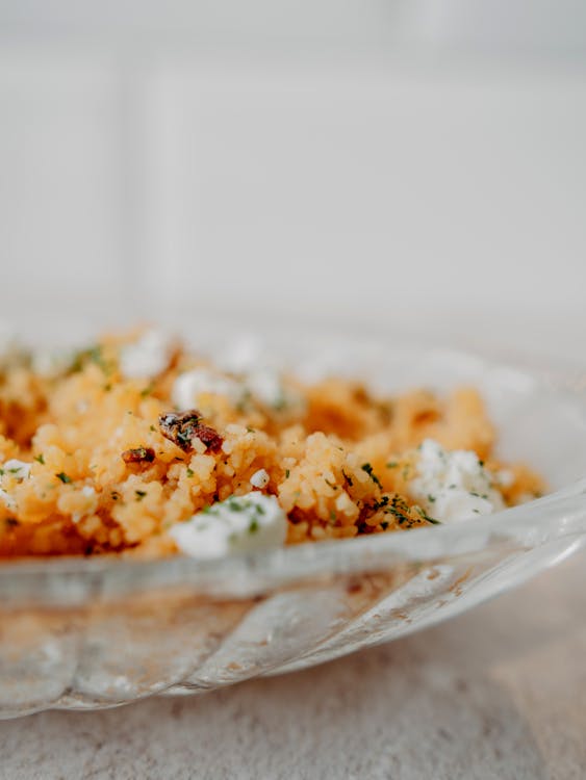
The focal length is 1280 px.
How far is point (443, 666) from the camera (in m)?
0.315
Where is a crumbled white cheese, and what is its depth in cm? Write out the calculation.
Position in the image: (233, 527)
Endpoints: (174, 540), (285, 516)
Size in pixels = √((285 - 174)² + (540 - 516)²) = 114 px
Actual size ≈ 2.1 cm
Distance = focal length · actual size / size in pixels = 1280 · 2.1 / 114 = 23.6 cm
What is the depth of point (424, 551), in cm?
22.9
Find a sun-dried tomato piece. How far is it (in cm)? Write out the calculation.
Position in the image: (188, 431)
Endpoints: (158, 419), (222, 443)
Size in pixels = √((222 - 158)² + (443 - 419)²) = 68 px
Actual size ≈ 1.5 cm
Distance = focal length · actual size / size in pixels = 1280 · 1.5 / 68 = 28.2 cm
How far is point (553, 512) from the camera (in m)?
0.248
